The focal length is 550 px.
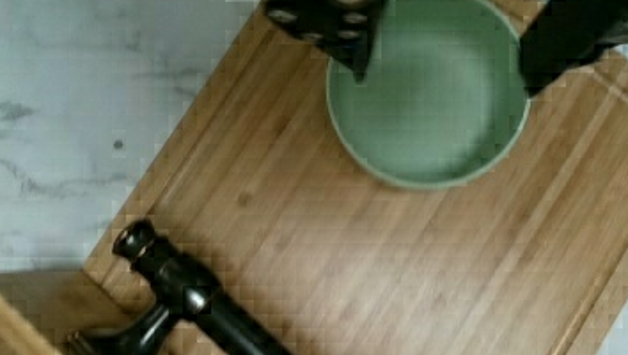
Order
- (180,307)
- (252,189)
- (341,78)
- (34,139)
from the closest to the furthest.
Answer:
(180,307) < (341,78) < (252,189) < (34,139)

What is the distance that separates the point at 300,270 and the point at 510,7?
0.22 meters

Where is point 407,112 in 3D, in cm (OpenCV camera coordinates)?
(6.0, -4.2, 35.0)

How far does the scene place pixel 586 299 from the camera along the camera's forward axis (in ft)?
1.10

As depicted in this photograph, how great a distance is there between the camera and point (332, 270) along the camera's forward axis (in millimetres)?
348

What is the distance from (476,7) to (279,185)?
6.33 inches

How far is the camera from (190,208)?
1.180 ft

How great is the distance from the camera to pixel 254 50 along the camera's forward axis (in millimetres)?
367

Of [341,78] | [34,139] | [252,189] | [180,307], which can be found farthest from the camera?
[34,139]

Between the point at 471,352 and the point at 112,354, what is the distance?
0.21m

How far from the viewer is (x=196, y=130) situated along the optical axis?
0.36 meters

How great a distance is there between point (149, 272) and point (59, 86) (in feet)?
0.61

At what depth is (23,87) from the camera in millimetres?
396

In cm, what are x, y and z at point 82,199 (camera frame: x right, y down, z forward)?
(-15.8, 1.5, 38.4)

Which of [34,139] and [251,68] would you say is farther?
[34,139]

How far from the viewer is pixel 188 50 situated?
1.279ft

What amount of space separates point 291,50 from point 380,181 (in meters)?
0.10

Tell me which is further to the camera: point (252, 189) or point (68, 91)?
point (68, 91)

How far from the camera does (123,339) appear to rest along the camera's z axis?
274 millimetres

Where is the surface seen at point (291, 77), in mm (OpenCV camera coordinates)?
(-15, -66, 364)

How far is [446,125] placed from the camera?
0.35 m

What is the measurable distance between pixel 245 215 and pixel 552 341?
208 millimetres

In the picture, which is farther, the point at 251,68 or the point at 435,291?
the point at 251,68
